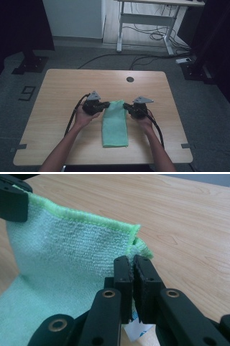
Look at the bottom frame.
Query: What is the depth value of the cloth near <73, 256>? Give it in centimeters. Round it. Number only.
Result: 11
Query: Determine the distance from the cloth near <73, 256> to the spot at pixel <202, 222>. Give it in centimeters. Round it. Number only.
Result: 21
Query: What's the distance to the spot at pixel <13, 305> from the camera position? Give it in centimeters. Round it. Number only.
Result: 16
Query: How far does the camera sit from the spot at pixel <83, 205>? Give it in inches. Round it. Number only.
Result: 12
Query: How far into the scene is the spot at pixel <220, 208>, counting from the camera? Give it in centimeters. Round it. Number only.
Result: 26
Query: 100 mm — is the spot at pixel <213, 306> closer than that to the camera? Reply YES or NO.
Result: NO.
